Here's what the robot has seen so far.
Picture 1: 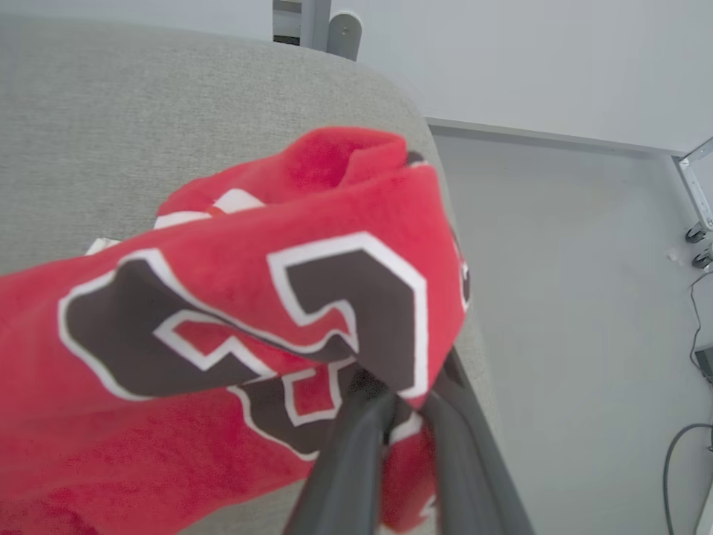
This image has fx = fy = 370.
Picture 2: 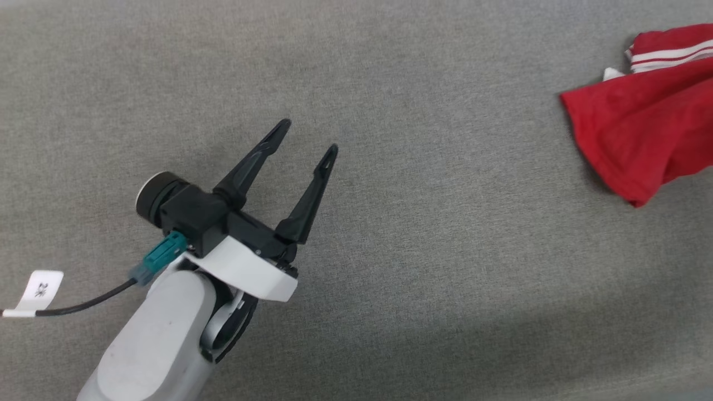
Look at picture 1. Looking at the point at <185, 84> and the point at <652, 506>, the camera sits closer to the point at <185, 84>.
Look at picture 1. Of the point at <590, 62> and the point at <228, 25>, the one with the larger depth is the point at <590, 62>.
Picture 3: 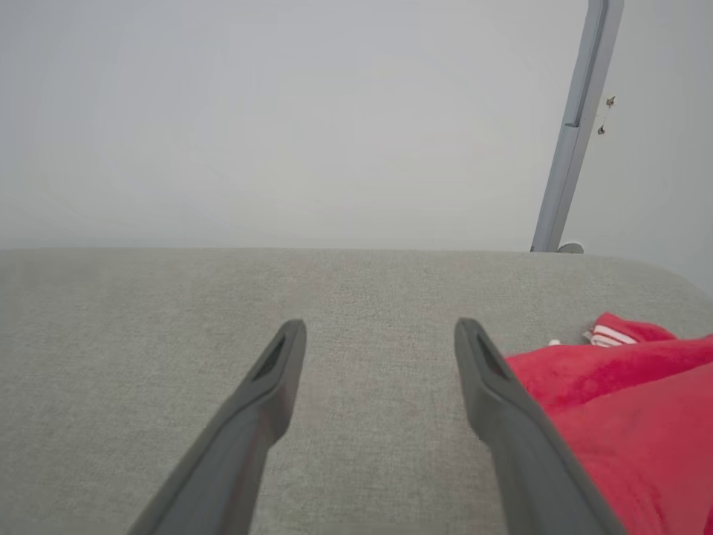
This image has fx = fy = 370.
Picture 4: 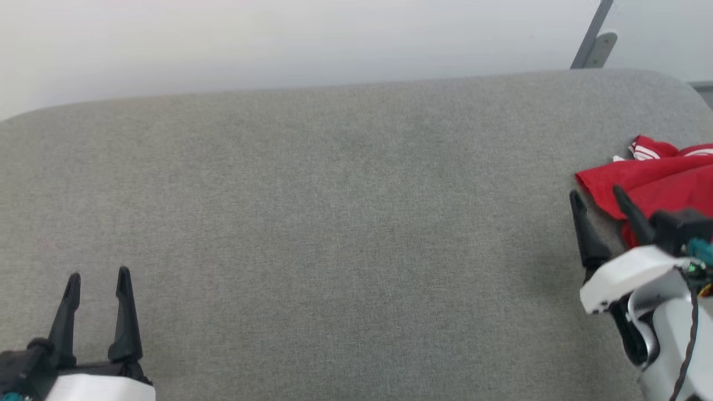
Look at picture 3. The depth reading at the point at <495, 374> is 8.4 cm.
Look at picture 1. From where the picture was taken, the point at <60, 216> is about 23.7 cm away.
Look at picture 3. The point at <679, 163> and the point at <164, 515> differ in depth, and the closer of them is the point at <164, 515>.
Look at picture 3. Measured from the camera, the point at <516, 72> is 43.8 cm away.
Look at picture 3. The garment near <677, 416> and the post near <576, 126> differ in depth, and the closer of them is the garment.
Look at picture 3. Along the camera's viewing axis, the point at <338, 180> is 53.0 cm out.
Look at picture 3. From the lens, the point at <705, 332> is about 28.7 cm away.
